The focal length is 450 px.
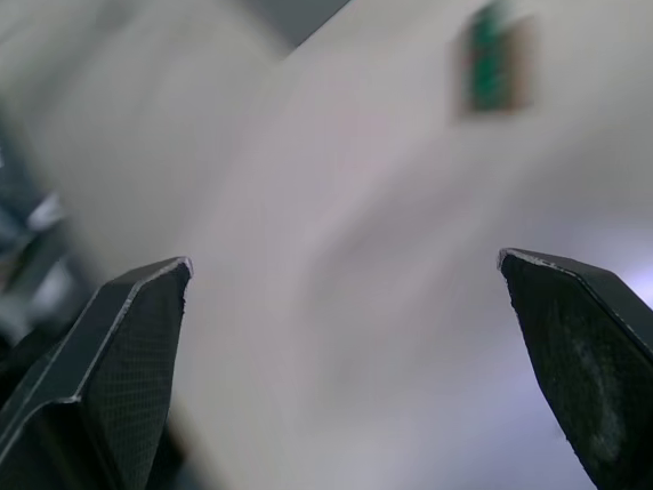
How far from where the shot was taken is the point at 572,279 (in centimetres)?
7.8

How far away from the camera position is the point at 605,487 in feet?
0.231

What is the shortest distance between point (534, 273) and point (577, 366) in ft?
0.067

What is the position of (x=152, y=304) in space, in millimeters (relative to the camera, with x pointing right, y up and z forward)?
(-31, -10, 79)

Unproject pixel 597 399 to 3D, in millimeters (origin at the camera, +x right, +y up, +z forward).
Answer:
(43, -24, 72)

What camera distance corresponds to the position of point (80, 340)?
6.3cm

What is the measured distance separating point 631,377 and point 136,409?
2.91 inches

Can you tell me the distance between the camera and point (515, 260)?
0.099m

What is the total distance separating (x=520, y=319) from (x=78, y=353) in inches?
3.33

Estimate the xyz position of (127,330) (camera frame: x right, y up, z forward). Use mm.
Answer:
(-31, -13, 68)

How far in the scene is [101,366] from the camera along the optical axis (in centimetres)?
6.0

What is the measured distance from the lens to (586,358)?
7.4cm

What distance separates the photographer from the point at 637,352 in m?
0.064

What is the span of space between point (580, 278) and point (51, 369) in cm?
8.2

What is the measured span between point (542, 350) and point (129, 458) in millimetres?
76

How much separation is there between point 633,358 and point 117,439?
2.94 inches

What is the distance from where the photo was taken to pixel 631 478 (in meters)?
0.065

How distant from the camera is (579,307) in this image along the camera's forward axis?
0.076 meters

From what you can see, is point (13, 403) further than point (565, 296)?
No

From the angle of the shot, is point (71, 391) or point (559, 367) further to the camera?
point (559, 367)
